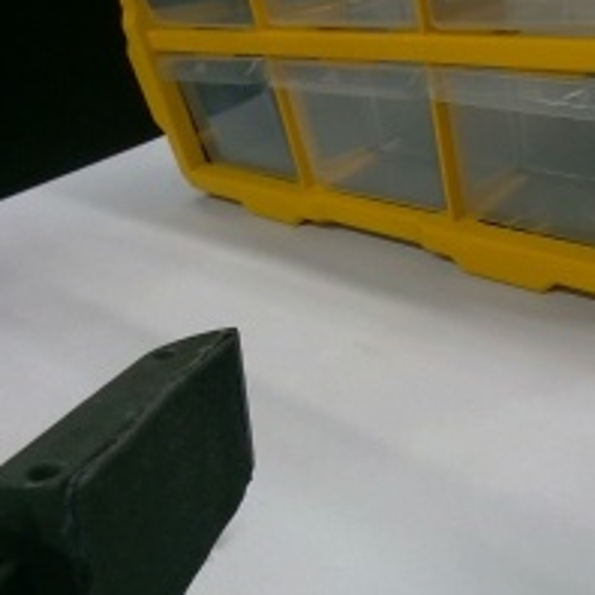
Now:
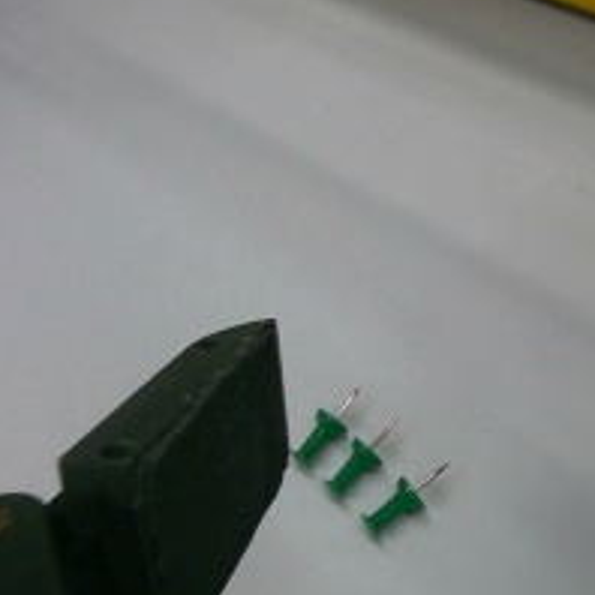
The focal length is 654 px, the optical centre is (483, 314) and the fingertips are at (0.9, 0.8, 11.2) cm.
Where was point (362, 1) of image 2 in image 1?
[252, 247]
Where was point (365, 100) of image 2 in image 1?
[238, 309]
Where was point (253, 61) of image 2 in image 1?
[169, 292]
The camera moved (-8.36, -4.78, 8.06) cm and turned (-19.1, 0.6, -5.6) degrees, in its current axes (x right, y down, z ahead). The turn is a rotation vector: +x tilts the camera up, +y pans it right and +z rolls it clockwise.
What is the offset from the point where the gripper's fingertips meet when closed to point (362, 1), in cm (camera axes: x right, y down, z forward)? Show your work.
Match in image 1: (252, 247)
Lens distortion: small
Corrected for the turn = (252, 247) rotated by (19.1, -0.6, 5.6) degrees = (240, -17)
Disparity in x = 240 - 362 = -122 px
Pixels from centre = 240 - 483 = -243 px
Depth = (focal length · move right - pixels from centre · move ahead) / disparity = (654 · (-8.36) - (-243) · 8.06) / (-122) = (-5467.44 - (-1958.58)) / (-122) = -3508.86 / (-122) = 28.8 cm
Right of the camera = (x - centre x) · depth / focal length = (362 - 483) · 28.8 / 654 = -5.3 cm
Down from the camera = (y - centre y) · depth / focal length = (1 - 314) · 28.8 / 654 = -13.8 cm
From the fingertips = (right, down, depth) - fingertips = (-5.3, -13.8, 28.8) - (0.9, 0.8, 11.2) = (-6.2, -14.6, 17.6) cm
Between the fingers? no
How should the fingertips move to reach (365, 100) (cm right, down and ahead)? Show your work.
Match in image 1: (238, 309)
Lens distortion: small
Corrected for the turn = (238, 309) rotated by (19.1, -0.6, 5.6) degrees = (226, 55)
Disparity in x = 226 - 365 = -139 px
Pixels from centre = 226 - 483 = -257 px
Depth = (focal length · move right - pixels from centre · move ahead) / disparity = (654 · (-8.36) - (-257) · 8.06) / (-139) = (-5467.44 - (-2071.42)) / (-139) = -3396.02 / (-139) = 24.4 cm
Right of the camera = (x - centre x) · depth / focal length = (365 - 483) · 24.4 / 654 = -4.4 cm
Down from the camera = (y - centre y) · depth / focal length = (100 - 314) · 24.4 / 654 = -8.0 cm
From the fingertips = (right, down, depth) - fingertips = (-4.4, -8.0, 24.4) - (0.9, 0.8, 11.2) = (-5.3, -8.8, 13.2) cm
Between the fingers? no
